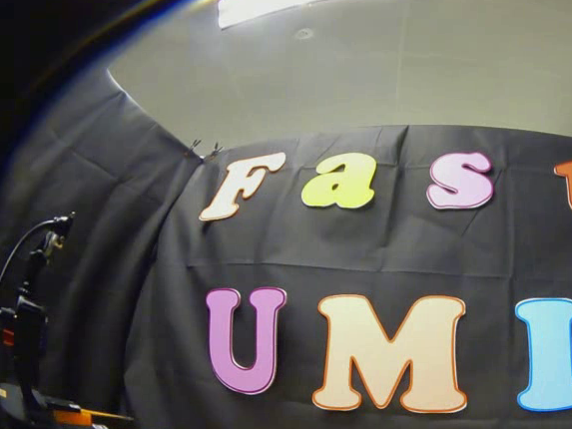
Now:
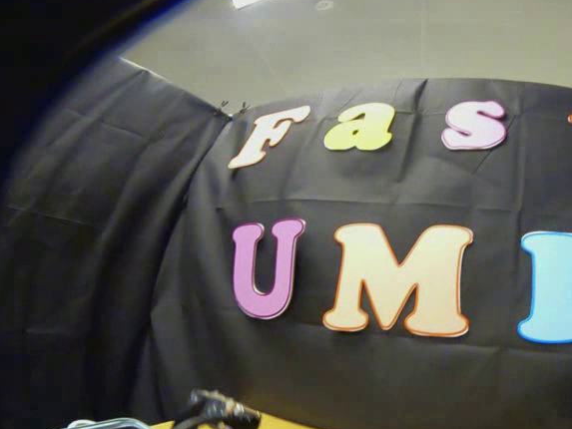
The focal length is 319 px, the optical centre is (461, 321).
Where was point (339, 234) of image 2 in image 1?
[324, 306]
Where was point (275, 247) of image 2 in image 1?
[254, 318]
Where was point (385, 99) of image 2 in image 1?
[366, 148]
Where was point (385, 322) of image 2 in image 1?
[380, 401]
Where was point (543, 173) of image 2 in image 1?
[532, 233]
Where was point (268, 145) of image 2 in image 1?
[241, 196]
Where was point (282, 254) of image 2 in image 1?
[262, 327]
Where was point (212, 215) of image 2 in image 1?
[183, 274]
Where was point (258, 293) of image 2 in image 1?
[238, 367]
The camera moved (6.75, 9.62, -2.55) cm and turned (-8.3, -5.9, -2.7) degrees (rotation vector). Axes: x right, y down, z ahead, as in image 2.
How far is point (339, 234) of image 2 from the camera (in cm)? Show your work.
In image 1: (324, 306)
Lens distortion: too large to triangulate
Depth ≈ 81.2 cm
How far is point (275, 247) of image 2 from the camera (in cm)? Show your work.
In image 1: (254, 318)
Lens distortion: too large to triangulate
Depth ≈ 80.8 cm
